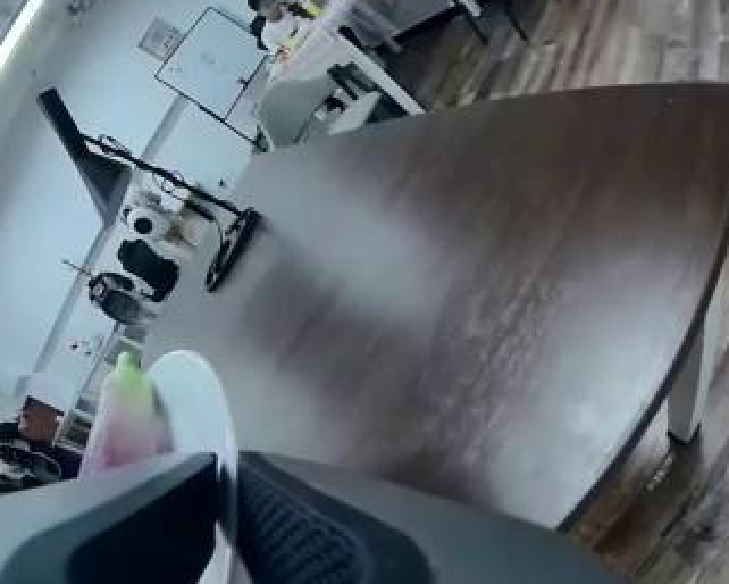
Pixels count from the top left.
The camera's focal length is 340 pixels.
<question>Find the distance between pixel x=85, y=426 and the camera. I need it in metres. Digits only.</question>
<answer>3.66</answer>
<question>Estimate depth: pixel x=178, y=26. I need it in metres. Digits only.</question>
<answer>2.93</answer>
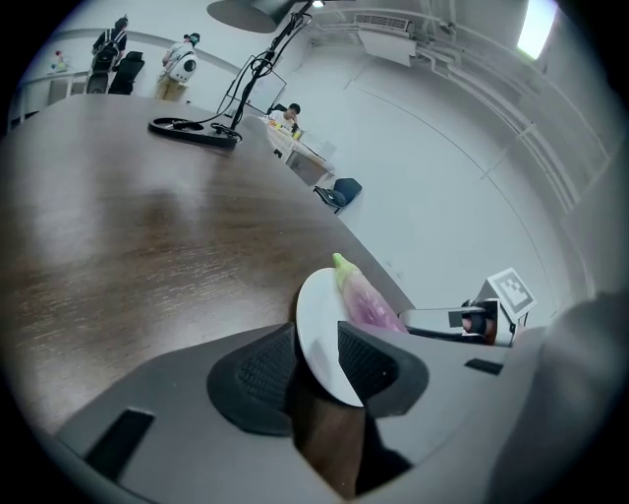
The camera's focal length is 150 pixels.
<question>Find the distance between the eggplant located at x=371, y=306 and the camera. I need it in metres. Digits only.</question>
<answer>0.13</answer>
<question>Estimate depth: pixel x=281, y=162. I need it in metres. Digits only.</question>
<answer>0.43</answer>
